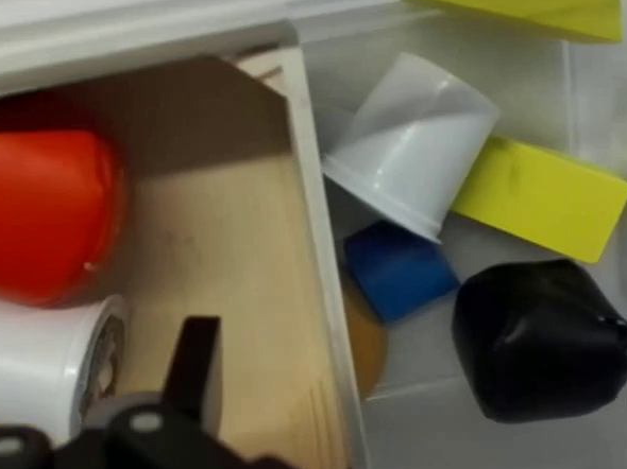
To grasp the white cup at pixel 400,156, the gripper must open about 38 mm.
From the camera's viewpoint, the closer of the blue block at pixel 405,278 and the white cup at pixel 400,156 is the white cup.
For the blue block at pixel 405,278, the width is 31 mm.
In the real scene, the blue block at pixel 405,278 and the white cup at pixel 400,156 are separated by 58 mm, point to point.
